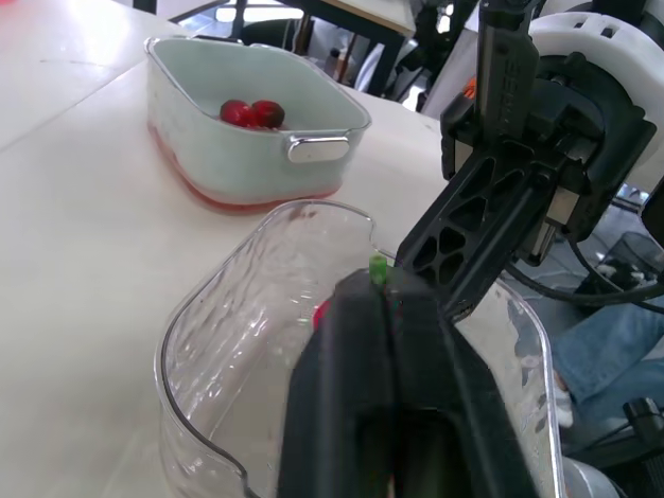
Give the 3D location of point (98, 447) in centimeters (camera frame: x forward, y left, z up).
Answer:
(17.0, 9.6, -8.2)

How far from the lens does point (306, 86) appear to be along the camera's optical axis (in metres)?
0.39

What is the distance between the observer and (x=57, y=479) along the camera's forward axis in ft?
0.52

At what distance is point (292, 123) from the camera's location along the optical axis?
0.41 meters

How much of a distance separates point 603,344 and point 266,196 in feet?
3.65

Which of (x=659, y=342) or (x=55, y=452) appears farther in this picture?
(x=659, y=342)

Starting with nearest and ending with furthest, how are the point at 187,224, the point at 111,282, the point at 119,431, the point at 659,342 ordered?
the point at 119,431
the point at 111,282
the point at 187,224
the point at 659,342

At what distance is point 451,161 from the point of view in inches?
5.91

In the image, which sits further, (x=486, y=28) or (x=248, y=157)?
(x=248, y=157)

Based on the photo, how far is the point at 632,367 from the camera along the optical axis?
1043 millimetres

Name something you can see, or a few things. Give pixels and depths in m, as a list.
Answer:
- green stem (377, 271): 0.083 m

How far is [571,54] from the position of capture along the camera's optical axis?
0.13 metres

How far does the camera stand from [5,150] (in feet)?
0.94

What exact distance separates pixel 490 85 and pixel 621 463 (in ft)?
2.04

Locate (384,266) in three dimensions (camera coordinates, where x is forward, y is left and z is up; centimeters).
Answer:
(8.5, -1.1, -0.4)

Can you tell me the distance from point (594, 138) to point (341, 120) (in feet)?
0.88

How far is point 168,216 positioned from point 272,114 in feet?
0.51

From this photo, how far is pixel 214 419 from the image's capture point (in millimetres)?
192
